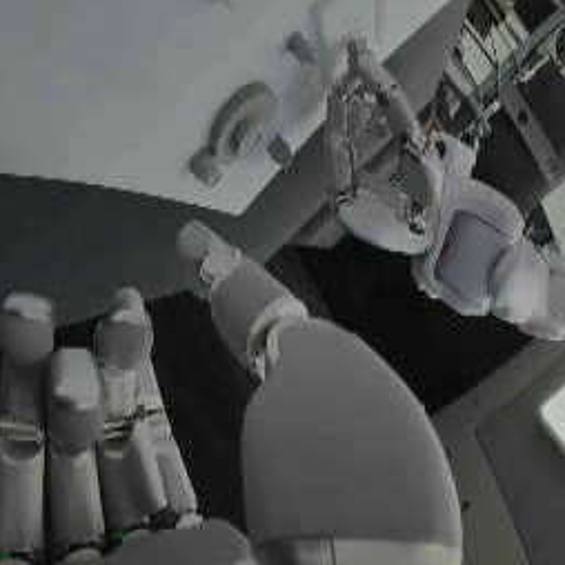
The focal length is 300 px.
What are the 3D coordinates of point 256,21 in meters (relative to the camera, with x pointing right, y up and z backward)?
(-0.008, 0.126, -0.160)

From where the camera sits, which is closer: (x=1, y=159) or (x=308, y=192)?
(x=1, y=159)

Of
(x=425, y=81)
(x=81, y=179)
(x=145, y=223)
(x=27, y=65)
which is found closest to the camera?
(x=27, y=65)

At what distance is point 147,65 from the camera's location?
0.129 m

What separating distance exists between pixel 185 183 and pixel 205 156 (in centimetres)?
3.5

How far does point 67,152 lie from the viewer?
12.5 cm

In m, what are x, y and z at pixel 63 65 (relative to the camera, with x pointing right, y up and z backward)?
(-0.083, 0.078, -0.093)

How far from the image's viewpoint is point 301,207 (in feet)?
2.137

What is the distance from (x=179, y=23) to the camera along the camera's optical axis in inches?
4.91

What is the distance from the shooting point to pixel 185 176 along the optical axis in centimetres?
23.6

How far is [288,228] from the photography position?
0.727 meters

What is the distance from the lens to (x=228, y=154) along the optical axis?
0.230 m

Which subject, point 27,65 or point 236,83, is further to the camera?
point 236,83

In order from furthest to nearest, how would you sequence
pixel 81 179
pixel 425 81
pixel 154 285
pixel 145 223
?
pixel 425 81 > pixel 154 285 > pixel 145 223 > pixel 81 179

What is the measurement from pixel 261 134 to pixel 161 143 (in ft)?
0.263

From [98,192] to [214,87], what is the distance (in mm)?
93

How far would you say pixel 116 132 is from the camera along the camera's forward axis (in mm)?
145

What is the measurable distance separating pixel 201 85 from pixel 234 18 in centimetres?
3.9

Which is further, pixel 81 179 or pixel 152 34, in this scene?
pixel 81 179

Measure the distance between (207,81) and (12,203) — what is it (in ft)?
0.423

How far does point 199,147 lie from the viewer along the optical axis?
21.9 cm

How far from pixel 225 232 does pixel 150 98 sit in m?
0.272

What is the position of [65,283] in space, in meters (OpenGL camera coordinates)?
(-0.179, 0.006, -0.208)
